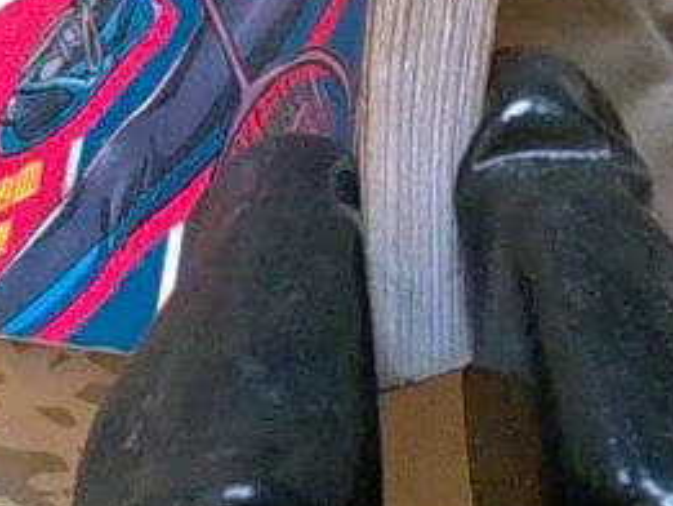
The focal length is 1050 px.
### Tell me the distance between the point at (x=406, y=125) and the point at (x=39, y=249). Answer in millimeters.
About 108 millimeters apart.

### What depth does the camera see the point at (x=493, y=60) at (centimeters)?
Roughly 9.1 centimeters from the viewpoint.

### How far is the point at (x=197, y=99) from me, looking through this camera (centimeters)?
The point at (x=197, y=99) sits about 15.2 centimeters away.

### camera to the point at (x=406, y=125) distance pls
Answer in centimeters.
The camera is 8.3 centimeters from the point at (x=406, y=125).

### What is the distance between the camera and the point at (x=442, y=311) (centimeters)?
Roughly 7.8 centimeters.

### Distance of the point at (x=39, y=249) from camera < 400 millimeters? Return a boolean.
true

